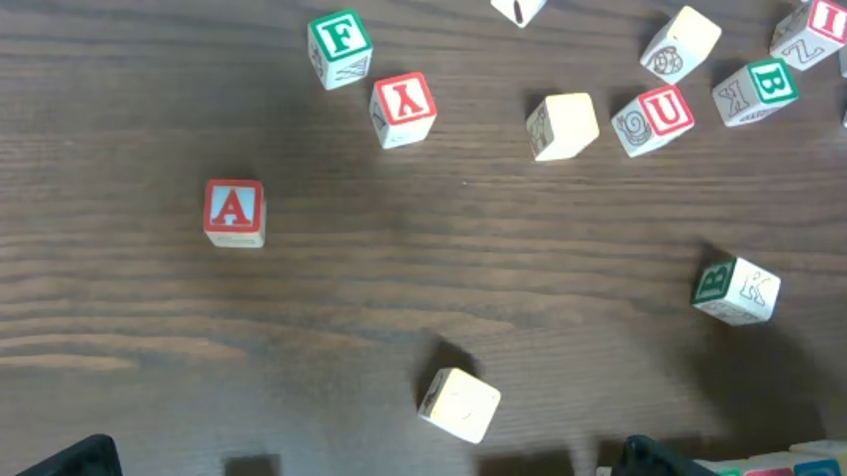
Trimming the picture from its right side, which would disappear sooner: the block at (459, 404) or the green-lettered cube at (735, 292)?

the green-lettered cube

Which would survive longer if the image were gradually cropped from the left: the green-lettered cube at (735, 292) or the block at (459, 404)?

the green-lettered cube

